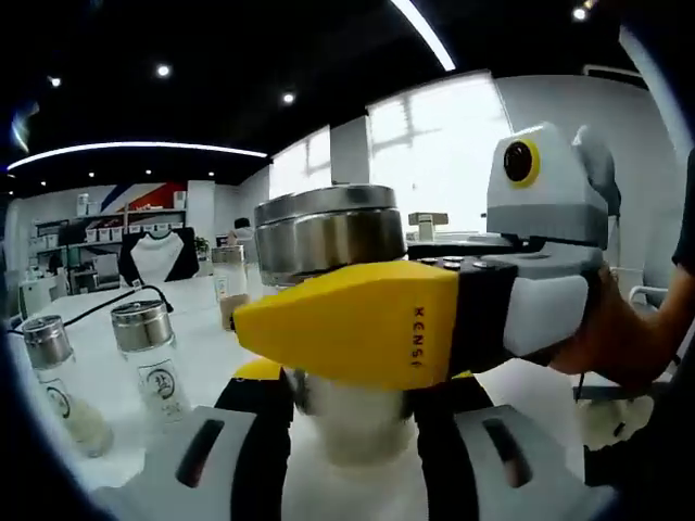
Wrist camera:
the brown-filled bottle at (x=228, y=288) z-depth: 11 in
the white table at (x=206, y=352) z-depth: 8 in
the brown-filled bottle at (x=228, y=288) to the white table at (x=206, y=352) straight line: 4 in
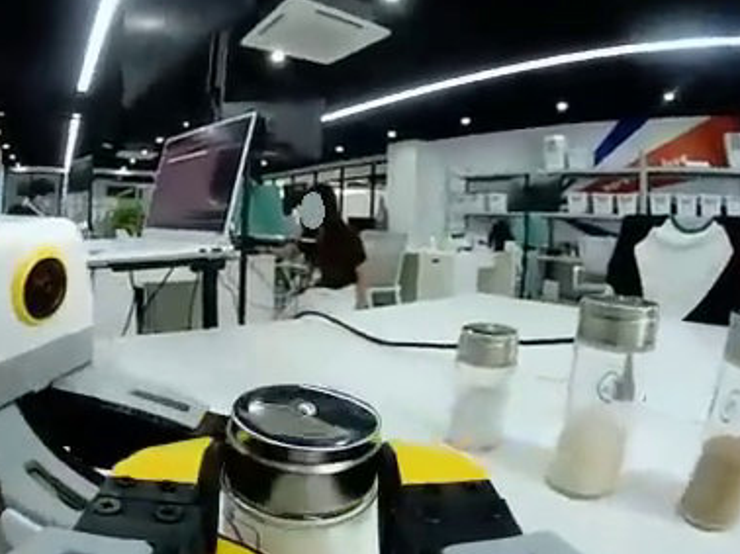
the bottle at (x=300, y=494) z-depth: 4 in
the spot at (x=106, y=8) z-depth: 81 in
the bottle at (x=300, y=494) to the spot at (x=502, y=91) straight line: 228 in
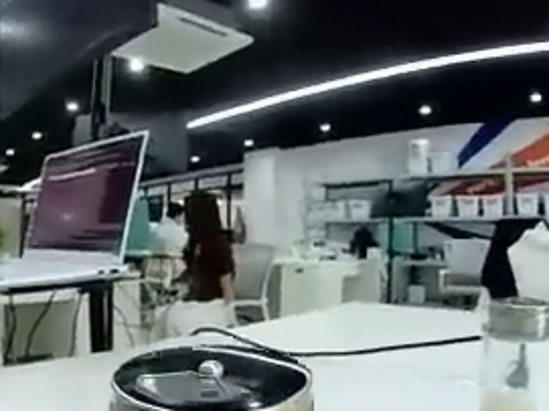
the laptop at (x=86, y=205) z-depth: 29 in
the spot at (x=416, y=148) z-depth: 208 in
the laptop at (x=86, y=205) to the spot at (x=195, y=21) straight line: 100 in
